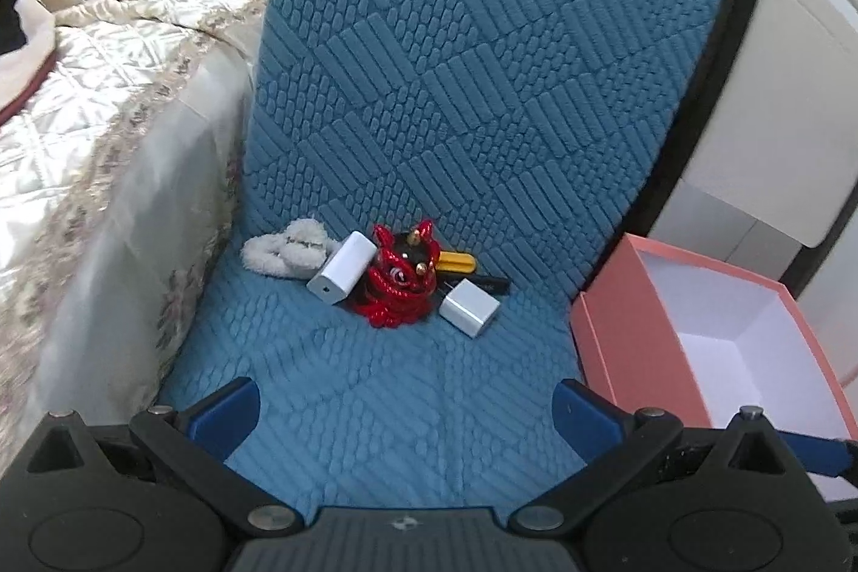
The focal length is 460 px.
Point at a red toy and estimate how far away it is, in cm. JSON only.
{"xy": [393, 294], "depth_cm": 36.7}
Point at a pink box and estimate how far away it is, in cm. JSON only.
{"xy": [693, 335], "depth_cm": 48.5}
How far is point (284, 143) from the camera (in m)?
0.36
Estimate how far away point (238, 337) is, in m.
0.34
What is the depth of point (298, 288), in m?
0.39
